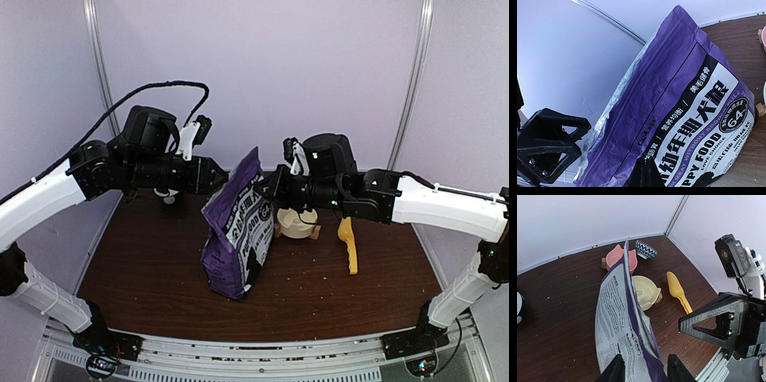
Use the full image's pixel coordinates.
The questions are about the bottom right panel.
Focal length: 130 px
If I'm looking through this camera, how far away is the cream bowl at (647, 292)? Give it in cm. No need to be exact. Estimated at 49cm.
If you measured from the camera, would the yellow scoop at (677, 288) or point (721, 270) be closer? The closer one is the yellow scoop at (677, 288).
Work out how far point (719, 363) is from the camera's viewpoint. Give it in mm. I'd estimate 443mm.
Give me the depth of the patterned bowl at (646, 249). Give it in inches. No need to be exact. Close to 21in.
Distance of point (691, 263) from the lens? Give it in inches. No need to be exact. It's 29in away.
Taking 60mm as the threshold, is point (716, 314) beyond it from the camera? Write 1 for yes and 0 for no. 1
